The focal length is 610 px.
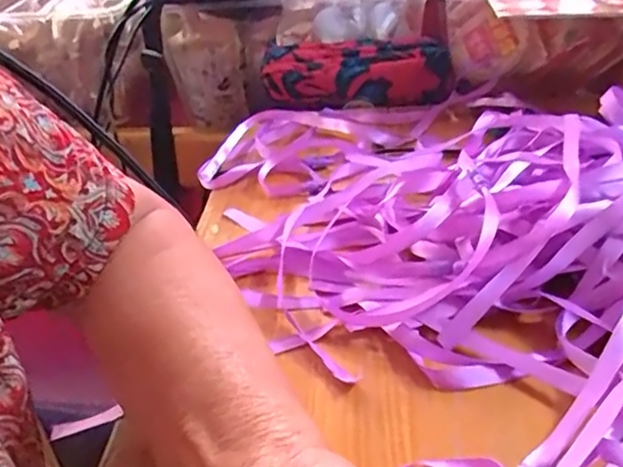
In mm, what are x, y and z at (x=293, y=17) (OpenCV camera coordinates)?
(-18, -217, 609)

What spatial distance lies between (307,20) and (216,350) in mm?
463

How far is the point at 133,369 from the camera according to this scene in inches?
9.76

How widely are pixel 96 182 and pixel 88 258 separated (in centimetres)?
3.6

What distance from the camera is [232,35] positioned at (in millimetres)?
615

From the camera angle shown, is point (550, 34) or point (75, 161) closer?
point (75, 161)

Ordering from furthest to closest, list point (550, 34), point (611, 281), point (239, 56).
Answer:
1. point (239, 56)
2. point (550, 34)
3. point (611, 281)

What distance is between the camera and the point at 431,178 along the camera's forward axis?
0.392 metres

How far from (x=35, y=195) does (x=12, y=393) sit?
102 mm

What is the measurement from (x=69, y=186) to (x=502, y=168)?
0.252 m

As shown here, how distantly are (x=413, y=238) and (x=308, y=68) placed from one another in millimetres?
266

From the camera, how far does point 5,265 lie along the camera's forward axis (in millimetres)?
255

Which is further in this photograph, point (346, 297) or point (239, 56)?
point (239, 56)

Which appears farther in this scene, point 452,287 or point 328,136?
point 328,136

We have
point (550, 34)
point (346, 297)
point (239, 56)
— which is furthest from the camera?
point (239, 56)

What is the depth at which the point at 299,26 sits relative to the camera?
612mm

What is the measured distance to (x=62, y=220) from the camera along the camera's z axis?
266 millimetres

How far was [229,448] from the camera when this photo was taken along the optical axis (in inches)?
7.24

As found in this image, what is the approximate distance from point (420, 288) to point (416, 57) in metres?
0.305

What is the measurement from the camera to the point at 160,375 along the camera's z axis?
0.233 m

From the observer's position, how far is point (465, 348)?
0.981ft

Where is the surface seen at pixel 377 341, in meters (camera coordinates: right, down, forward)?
(0.034, 0.056, 0.316)

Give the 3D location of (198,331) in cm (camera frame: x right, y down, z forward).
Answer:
(-4.4, 3.8, 23.6)
